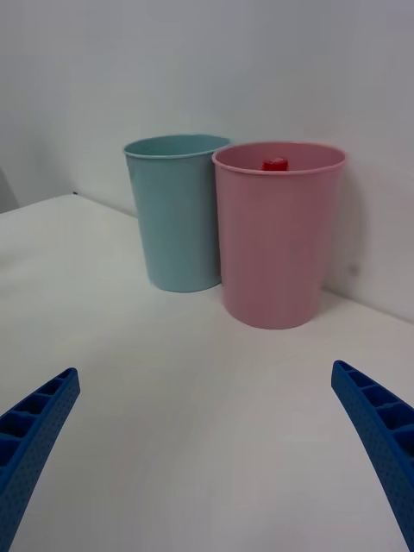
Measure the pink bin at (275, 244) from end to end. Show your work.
Actual size ≈ 26.8 cm
Edge pixels: (279, 142), (279, 328)
Size in the image = 328 - 142 = 186 px
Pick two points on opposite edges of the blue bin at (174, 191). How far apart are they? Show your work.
Actual size ≈ 26.5 cm
Edge pixels: (176, 135), (176, 291)
Size in the image = 291 - 135 = 156 px
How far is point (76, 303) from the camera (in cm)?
56.1
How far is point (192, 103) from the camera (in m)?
0.59
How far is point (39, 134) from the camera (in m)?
1.08
